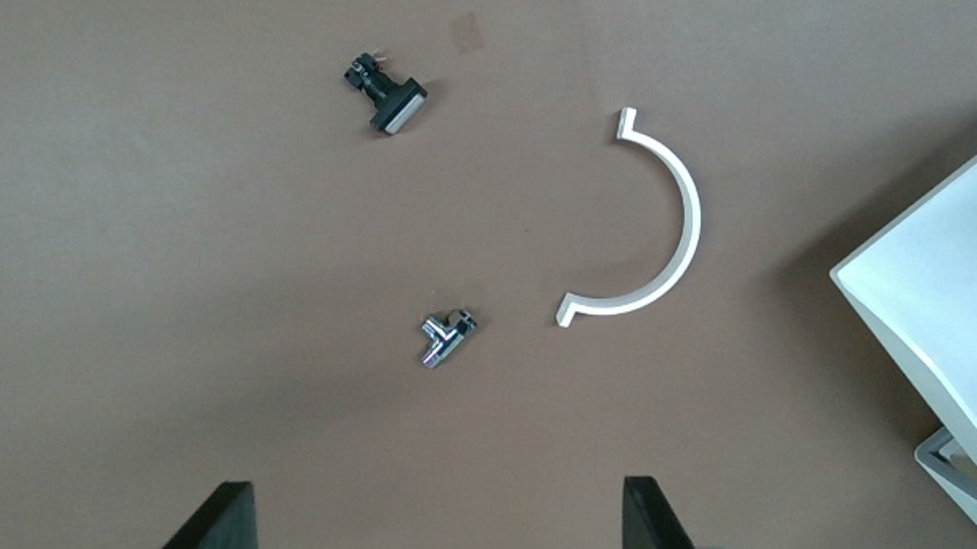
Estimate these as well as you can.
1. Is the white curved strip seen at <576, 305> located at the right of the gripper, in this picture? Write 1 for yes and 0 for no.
1
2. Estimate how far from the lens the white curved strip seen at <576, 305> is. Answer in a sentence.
In this image, the depth of the white curved strip seen at <576, 305> is roughly 0.540 m.
